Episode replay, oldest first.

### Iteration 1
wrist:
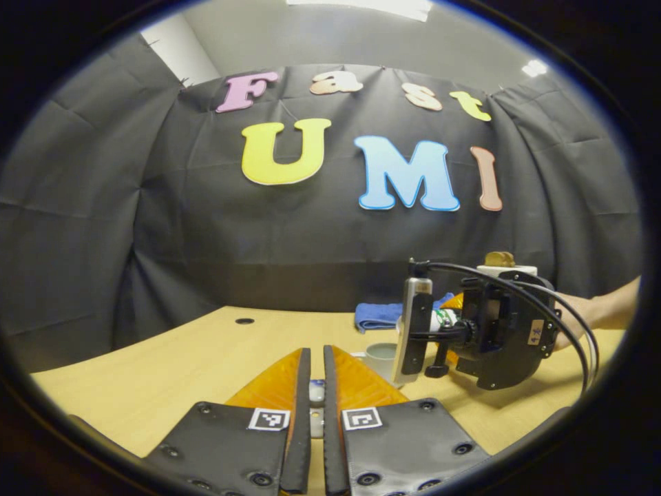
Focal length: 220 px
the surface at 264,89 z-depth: 74.6 cm
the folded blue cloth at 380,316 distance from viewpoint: 58.4 cm

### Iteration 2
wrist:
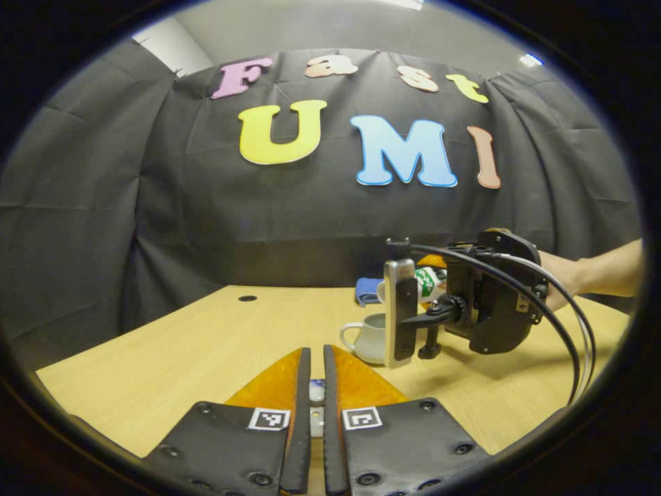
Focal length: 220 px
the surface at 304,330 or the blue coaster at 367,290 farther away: the blue coaster at 367,290

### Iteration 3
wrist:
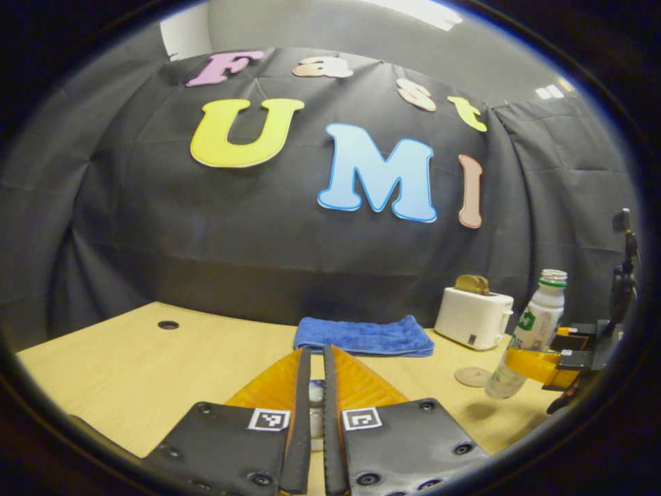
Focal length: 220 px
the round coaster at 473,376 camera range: 31.3 cm
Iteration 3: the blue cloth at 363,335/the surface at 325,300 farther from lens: the surface at 325,300

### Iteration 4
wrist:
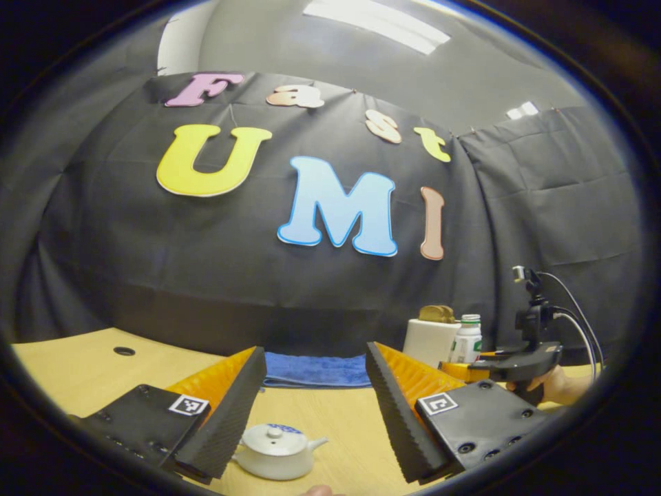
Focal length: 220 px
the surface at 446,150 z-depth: 101.2 cm

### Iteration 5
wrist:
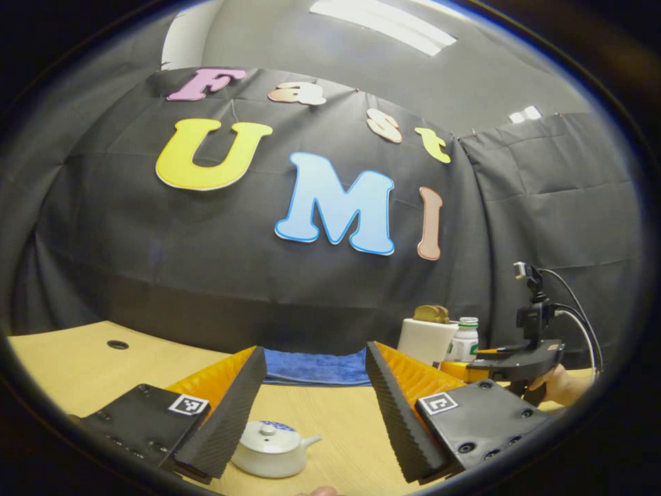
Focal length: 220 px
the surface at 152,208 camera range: 44.9 cm
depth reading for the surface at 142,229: 43.0 cm
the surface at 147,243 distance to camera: 43.4 cm
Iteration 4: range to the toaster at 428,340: 53.3 cm
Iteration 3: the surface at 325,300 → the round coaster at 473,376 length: 46.0 cm
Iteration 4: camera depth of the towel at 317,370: 45.1 cm
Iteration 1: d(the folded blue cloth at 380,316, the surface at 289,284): 32.4 cm
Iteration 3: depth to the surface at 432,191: 65.5 cm
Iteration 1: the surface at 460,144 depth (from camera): 73.5 cm
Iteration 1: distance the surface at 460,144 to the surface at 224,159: 98.7 cm
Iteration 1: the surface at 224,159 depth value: 70.3 cm
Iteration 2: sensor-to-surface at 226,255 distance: 73.5 cm
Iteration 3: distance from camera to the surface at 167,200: 49.2 cm
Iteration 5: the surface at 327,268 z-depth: 60.8 cm
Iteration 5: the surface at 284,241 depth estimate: 58.2 cm
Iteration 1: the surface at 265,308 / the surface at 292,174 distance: 54.7 cm
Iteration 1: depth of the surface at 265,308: 74.3 cm
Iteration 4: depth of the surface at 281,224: 59.5 cm
